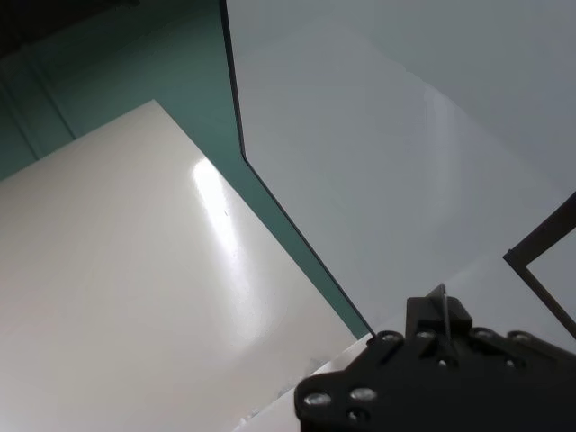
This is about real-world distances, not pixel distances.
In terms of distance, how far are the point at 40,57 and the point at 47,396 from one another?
1.22 meters

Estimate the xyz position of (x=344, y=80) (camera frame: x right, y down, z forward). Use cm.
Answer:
(4.4, -13.1, 50.0)

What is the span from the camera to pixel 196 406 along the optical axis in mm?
1189

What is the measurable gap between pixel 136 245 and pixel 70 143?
507 millimetres

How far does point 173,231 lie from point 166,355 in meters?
0.35

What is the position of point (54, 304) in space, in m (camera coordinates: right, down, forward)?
(-0.618, 0.208, 1.407)

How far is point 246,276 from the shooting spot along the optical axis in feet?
4.48

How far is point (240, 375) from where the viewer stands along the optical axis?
121.1 cm

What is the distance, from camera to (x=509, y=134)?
34.7cm

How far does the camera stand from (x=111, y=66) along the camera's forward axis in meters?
1.90

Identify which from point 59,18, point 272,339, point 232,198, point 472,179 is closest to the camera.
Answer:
point 472,179

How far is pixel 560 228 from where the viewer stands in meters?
0.36

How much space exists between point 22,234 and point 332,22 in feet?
4.52

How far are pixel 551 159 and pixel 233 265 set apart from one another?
111.8 centimetres

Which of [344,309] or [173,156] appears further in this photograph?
[173,156]

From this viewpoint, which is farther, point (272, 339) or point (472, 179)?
point (272, 339)

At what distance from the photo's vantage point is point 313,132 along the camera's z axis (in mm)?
634

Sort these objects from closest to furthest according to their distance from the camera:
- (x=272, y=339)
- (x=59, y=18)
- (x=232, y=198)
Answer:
(x=272, y=339) → (x=232, y=198) → (x=59, y=18)

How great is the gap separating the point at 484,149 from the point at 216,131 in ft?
4.70

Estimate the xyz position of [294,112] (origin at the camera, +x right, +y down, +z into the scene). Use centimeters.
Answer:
(-0.1, -13.3, 65.5)

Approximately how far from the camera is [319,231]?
33.02 inches

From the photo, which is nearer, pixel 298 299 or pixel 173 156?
pixel 298 299

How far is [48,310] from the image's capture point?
1.40 metres
